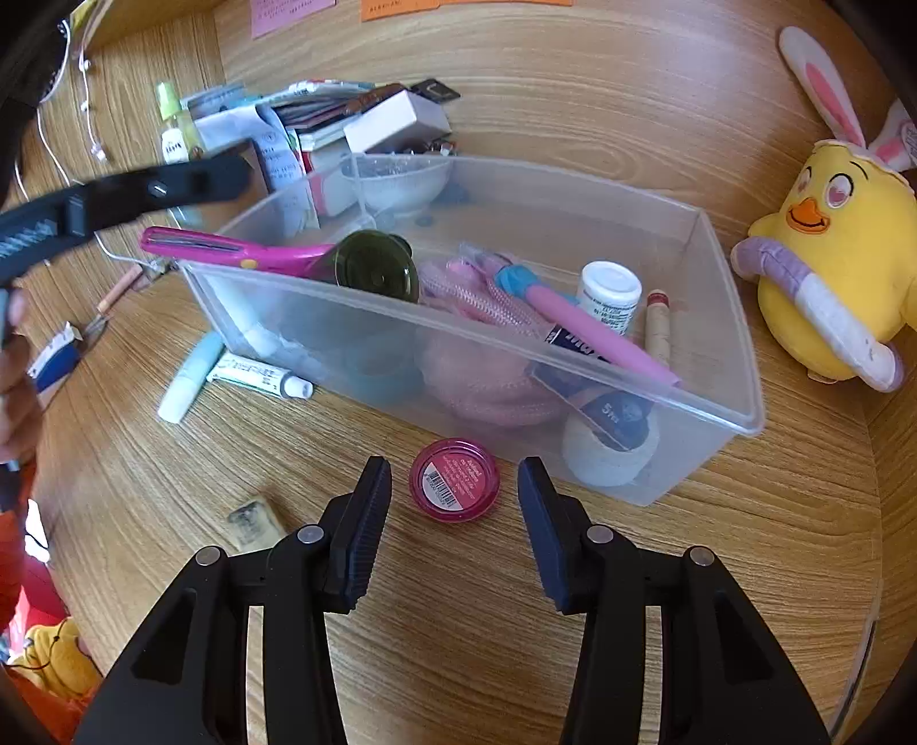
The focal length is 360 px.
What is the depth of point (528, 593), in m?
0.113
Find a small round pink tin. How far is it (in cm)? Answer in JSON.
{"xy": [454, 479], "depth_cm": 13.3}
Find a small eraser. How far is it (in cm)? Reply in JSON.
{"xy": [255, 516], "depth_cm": 12.5}
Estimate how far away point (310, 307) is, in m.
0.121
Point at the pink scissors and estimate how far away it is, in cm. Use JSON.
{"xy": [230, 253], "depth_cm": 14.3}
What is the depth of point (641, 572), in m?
0.061
